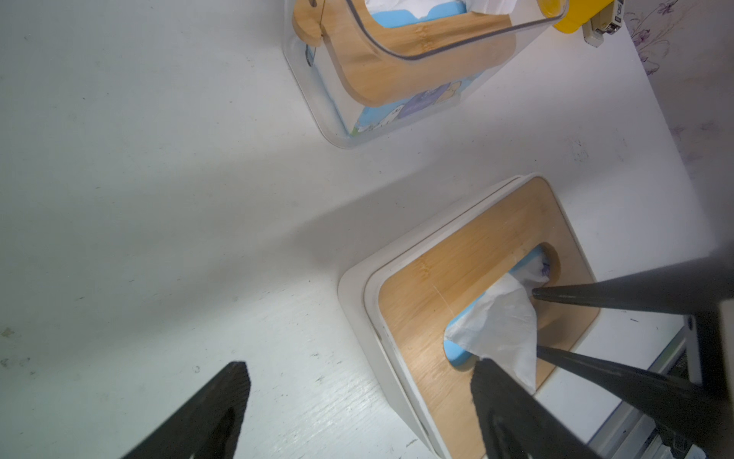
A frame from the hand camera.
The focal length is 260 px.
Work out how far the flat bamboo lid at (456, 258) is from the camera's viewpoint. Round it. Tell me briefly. Approximately 0.16 meters.
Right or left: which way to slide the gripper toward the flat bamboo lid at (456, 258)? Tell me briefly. I'm going with right.
